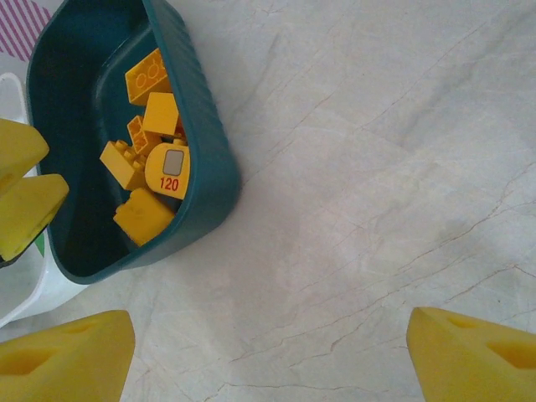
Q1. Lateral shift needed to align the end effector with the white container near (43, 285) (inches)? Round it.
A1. That's 7 in to the left.

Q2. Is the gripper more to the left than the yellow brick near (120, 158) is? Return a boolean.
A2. false

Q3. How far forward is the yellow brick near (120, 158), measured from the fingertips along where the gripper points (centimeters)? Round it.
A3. Roughly 20 cm.

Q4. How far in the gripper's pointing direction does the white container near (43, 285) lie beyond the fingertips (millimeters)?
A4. Approx. 140 mm.

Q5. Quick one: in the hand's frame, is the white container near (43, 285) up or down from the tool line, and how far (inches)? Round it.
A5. It's 4 in down.

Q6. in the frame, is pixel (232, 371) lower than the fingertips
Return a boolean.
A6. True.

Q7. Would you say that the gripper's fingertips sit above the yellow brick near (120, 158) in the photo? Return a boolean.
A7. False.

